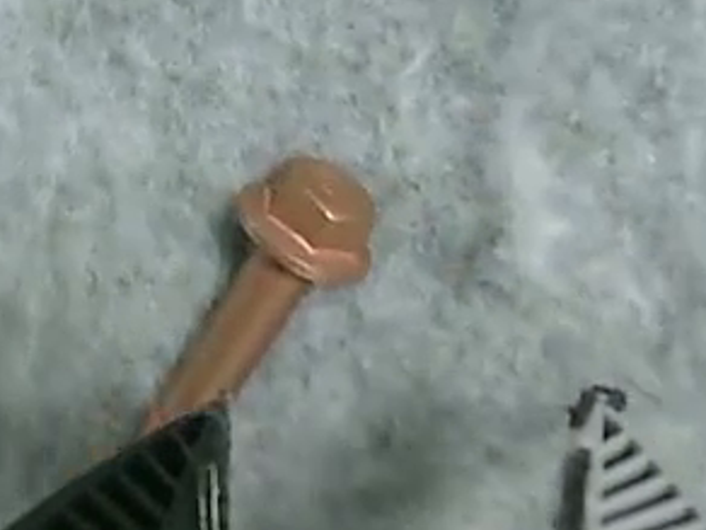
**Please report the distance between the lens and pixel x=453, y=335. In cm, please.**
16.3 cm

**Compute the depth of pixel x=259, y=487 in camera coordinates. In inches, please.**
7.0 in

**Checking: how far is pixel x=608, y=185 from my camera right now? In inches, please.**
6.0 in

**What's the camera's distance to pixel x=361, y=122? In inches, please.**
6.2 in

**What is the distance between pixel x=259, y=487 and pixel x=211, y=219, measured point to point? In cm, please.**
4.5 cm

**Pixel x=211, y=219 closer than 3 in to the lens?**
No

